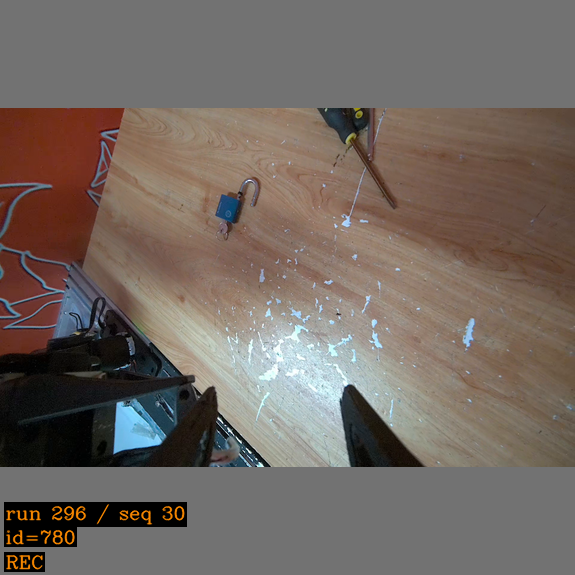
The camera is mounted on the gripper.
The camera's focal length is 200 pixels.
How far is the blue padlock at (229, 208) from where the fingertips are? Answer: 0.290 meters.
